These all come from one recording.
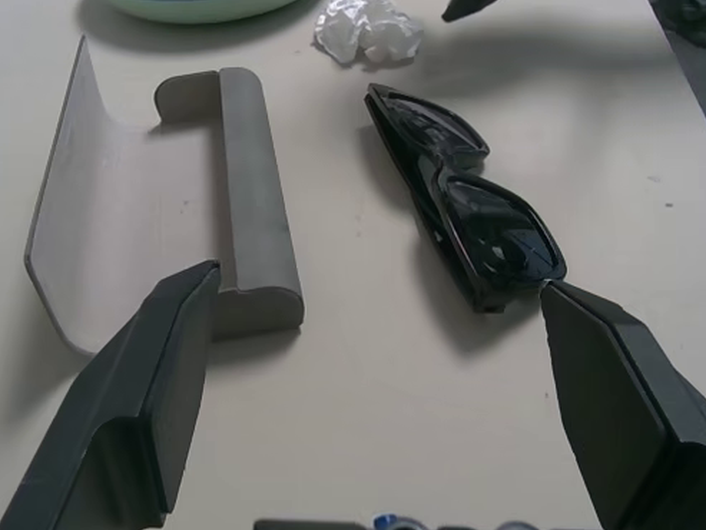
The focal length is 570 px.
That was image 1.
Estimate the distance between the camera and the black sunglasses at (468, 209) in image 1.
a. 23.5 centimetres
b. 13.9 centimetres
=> a. 23.5 centimetres
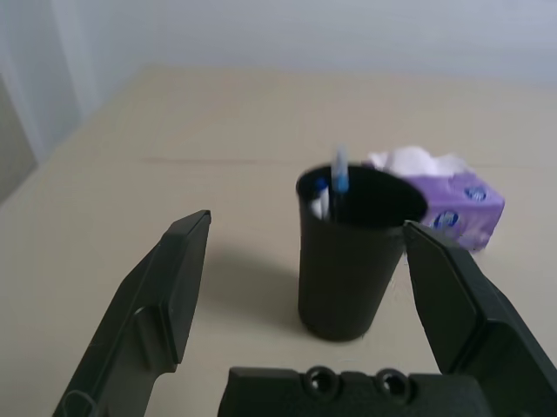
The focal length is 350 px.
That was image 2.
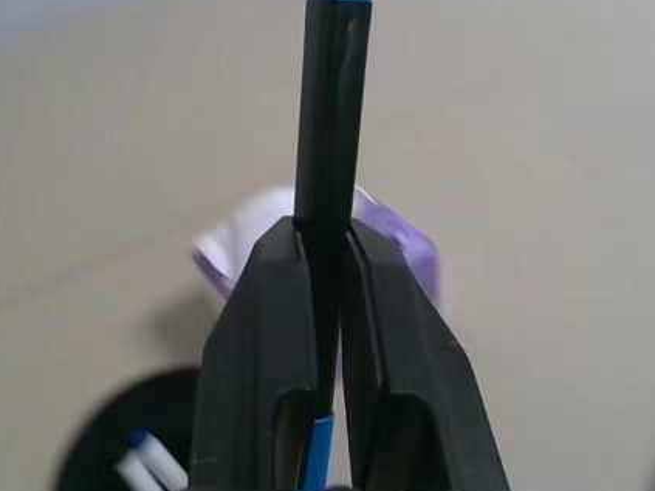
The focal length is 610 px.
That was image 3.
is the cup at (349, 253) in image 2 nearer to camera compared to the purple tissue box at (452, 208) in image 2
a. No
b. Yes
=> b. Yes
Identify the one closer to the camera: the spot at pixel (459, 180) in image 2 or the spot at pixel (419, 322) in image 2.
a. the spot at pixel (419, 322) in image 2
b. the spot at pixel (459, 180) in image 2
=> a. the spot at pixel (419, 322) in image 2
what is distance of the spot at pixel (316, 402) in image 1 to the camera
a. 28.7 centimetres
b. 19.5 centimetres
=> b. 19.5 centimetres
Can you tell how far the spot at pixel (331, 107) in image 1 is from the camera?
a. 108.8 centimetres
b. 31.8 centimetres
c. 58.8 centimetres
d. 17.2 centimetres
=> b. 31.8 centimetres
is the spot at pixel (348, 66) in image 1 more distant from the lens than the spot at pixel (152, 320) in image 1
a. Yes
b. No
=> a. Yes
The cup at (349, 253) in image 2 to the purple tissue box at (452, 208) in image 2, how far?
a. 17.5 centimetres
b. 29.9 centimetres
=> a. 17.5 centimetres
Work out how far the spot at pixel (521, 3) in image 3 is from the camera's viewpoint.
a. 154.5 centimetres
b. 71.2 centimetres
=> b. 71.2 centimetres
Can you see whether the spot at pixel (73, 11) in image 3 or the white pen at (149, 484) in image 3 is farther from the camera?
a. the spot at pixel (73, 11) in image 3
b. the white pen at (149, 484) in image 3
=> a. the spot at pixel (73, 11) in image 3
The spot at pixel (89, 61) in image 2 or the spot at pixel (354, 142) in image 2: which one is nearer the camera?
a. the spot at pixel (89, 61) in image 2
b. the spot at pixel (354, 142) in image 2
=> b. the spot at pixel (354, 142) in image 2
